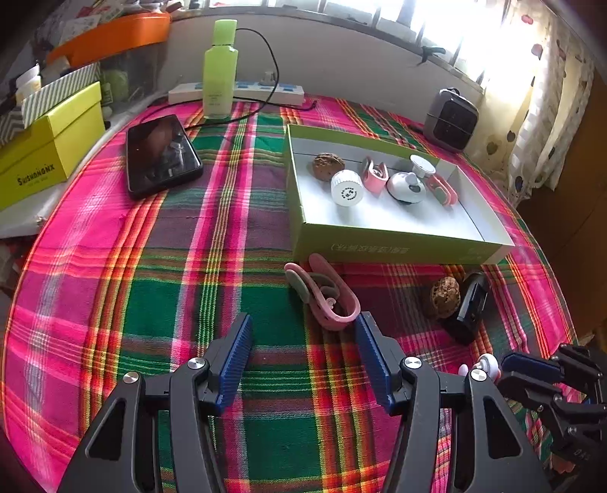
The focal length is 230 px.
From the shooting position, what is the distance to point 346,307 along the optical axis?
132 mm

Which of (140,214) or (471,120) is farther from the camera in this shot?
(471,120)

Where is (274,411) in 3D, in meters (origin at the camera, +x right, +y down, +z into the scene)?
(-0.015, 0.078, 0.100)

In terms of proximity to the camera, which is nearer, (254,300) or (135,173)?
(254,300)

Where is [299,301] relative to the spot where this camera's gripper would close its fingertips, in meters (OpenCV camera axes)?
(-0.002, -0.008, 0.009)

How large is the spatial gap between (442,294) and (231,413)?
14.5 cm

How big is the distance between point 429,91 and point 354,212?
24.74 inches

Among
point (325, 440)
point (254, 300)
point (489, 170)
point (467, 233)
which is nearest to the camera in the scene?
point (325, 440)

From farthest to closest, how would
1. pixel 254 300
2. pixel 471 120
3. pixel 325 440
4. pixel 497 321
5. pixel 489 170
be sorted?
pixel 489 170 > pixel 471 120 > pixel 497 321 > pixel 254 300 > pixel 325 440

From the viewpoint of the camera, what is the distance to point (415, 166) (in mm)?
227

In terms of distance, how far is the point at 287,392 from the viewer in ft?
0.351

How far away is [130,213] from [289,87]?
0.367 m

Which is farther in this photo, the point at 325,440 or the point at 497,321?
the point at 497,321

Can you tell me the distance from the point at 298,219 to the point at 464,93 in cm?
80.0

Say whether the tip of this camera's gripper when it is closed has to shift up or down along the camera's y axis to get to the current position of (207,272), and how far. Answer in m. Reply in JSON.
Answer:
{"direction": "up", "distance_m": 0.025}

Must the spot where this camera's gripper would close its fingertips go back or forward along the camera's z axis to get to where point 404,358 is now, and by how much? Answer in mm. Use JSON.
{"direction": "back", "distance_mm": 54}

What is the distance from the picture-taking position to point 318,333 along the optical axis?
13.0 cm

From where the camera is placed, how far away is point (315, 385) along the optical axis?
112 millimetres

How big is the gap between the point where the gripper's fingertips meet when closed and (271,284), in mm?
30

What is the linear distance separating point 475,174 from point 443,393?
1.648 ft

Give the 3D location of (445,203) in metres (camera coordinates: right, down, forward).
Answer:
(0.170, -0.065, 0.239)

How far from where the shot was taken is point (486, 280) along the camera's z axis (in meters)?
0.154

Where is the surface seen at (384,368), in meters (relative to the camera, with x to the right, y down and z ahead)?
(0.029, 0.040, 0.074)

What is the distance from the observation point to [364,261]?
16.2cm

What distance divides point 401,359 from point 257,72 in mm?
627

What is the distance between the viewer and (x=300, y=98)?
1.145 ft

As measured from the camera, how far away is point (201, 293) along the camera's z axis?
0.130m
